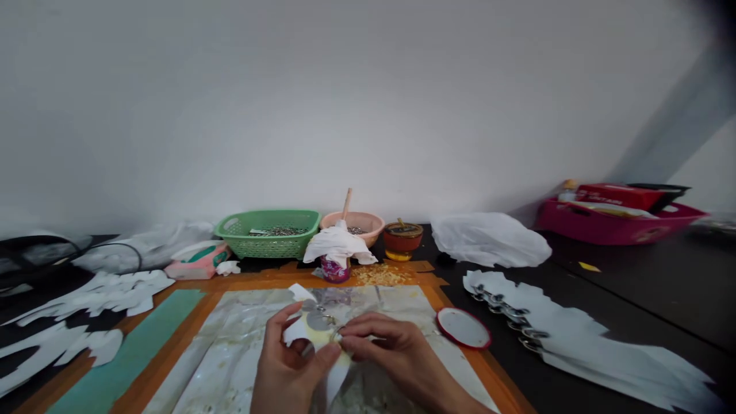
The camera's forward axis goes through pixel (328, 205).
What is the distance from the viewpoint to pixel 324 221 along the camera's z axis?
1.780 feet

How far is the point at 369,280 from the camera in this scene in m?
0.40

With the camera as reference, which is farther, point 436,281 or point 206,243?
point 206,243

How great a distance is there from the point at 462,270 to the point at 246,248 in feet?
1.74

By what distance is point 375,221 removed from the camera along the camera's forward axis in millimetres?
558

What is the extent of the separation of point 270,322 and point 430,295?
1.019ft

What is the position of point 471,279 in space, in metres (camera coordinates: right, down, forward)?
(0.310, 0.214, 0.394)

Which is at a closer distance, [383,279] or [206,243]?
[383,279]

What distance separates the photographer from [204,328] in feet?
1.03

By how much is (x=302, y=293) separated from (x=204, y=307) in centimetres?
20.1

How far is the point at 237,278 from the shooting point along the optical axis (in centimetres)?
43.1

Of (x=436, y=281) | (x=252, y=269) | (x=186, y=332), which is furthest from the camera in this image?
(x=252, y=269)

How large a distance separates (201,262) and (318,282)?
284 millimetres

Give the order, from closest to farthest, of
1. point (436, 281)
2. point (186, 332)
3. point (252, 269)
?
1. point (186, 332)
2. point (436, 281)
3. point (252, 269)

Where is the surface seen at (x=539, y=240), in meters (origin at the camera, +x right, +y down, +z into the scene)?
(0.492, 0.109, 0.421)

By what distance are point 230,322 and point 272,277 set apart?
0.13 meters

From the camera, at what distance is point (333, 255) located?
33.4 centimetres

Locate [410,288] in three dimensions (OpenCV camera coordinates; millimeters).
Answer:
(172, 231, 379)

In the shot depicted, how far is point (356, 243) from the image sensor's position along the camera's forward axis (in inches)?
13.84

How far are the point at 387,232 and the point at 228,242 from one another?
40.7 cm

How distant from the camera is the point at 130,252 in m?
0.45

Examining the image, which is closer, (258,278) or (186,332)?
(186,332)

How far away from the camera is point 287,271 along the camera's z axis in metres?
0.45
